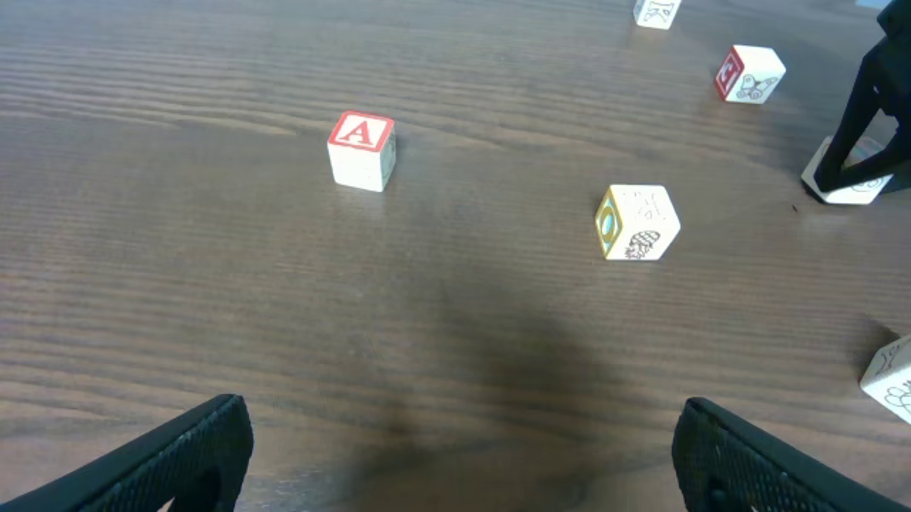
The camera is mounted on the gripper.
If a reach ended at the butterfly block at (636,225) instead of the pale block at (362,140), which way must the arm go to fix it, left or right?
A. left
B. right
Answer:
A
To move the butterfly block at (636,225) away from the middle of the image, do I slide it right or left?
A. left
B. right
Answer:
B
